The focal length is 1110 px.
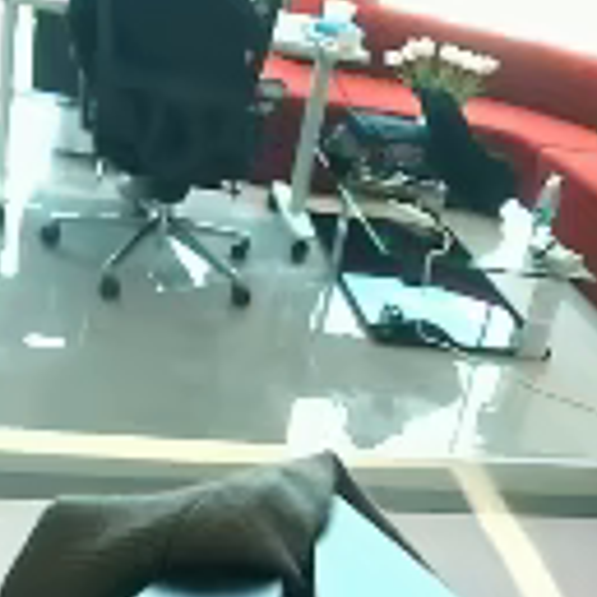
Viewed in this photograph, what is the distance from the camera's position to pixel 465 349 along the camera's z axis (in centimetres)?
231.3

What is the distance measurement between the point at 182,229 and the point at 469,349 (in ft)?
2.468

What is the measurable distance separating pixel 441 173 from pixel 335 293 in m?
0.407

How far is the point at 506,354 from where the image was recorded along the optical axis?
2.317m

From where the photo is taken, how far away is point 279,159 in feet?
10.017

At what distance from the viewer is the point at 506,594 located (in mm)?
1072

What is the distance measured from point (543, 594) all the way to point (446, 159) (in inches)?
65.14

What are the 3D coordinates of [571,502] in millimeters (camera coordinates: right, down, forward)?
(305, 228, 1239)

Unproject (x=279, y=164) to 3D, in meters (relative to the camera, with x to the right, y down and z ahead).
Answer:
(-0.051, -0.368, 3.059)

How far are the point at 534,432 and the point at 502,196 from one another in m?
0.782

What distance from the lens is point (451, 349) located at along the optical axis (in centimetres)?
230.8

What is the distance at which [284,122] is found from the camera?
300.2 cm

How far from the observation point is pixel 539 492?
4.073ft

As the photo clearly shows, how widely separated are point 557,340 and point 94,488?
1.516 meters

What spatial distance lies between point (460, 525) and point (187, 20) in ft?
4.739

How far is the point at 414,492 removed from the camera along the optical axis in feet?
3.963

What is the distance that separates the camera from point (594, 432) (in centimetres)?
205.8

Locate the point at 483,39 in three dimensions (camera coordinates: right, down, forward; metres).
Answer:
(0.560, -0.785, 3.394)
